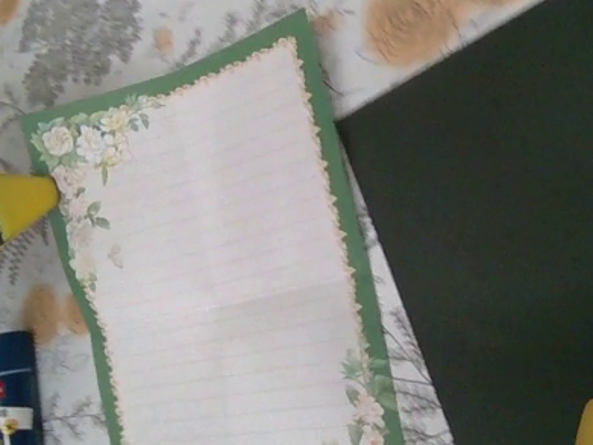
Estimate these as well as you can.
- If the black envelope gets towed away from the middle of the image, which side goes first, left or right?
- Right.
- If a hook dragged the black envelope horizontally until it lined up with the picture's centre, would it move right or left?
- Left.
